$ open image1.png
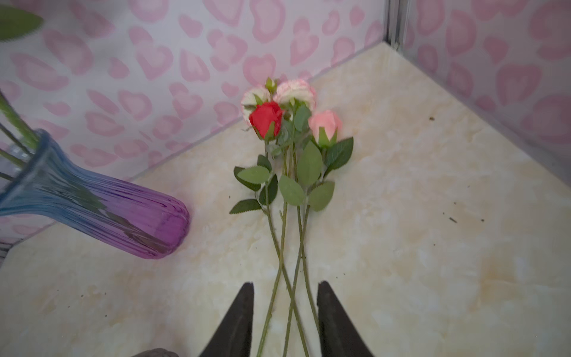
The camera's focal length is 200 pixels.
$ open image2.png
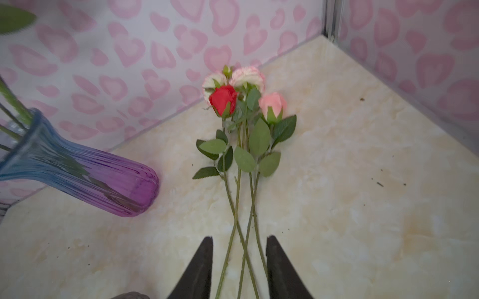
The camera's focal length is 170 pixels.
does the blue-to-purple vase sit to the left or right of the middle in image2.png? left
